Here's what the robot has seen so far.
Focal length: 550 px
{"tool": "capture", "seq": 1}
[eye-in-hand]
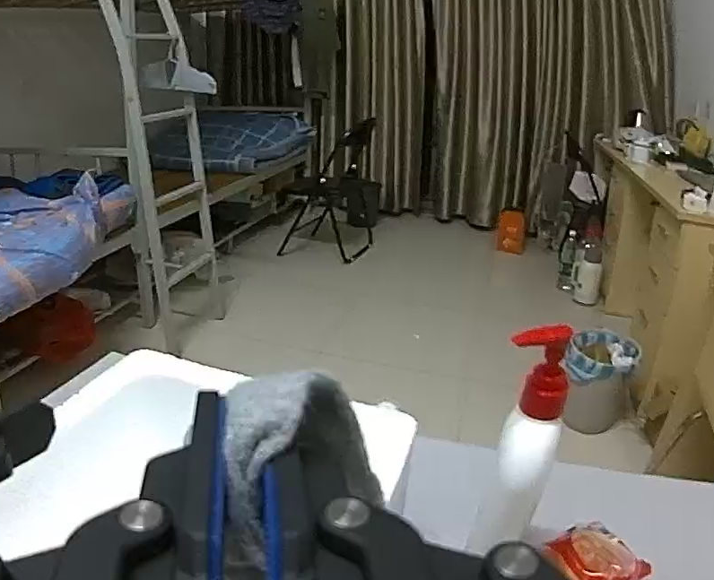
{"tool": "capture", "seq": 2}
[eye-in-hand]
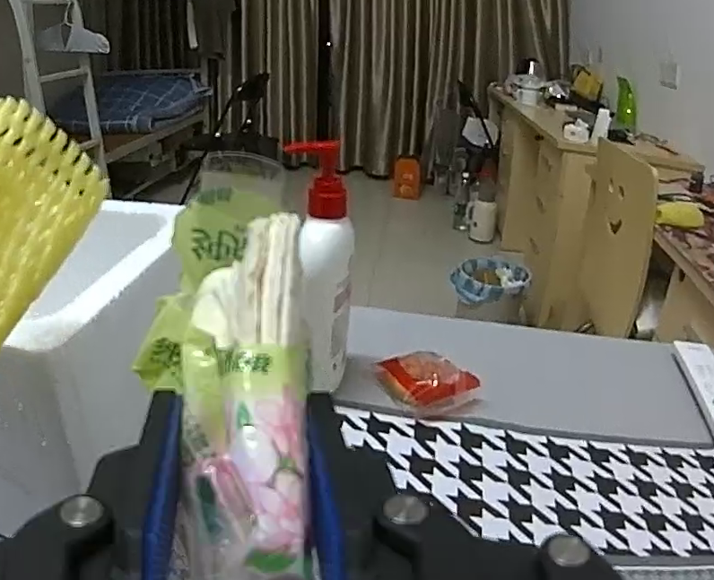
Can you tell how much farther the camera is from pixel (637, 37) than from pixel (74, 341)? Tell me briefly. With pixel (74, 341) set to zero depth, pixel (637, 37) sits at 164 cm.
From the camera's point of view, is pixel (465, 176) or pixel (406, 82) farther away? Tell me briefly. Of the pair pixel (406, 82) and pixel (465, 176), the one farther out is pixel (406, 82).
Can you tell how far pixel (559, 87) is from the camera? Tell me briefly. The estimated depth of pixel (559, 87) from the camera is 228 cm.
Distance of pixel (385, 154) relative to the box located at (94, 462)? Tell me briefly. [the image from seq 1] The distance from the box located at (94, 462) to pixel (385, 154) is 312 cm.
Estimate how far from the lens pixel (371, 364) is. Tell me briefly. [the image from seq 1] Seen from the camera, pixel (371, 364) lies at a depth of 178 cm.
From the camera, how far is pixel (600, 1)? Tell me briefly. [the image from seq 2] The distance between the lens and pixel (600, 1) is 217 cm.
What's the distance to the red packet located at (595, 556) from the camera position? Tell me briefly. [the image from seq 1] Along the camera's viewing axis, the red packet located at (595, 556) is 30 cm out.
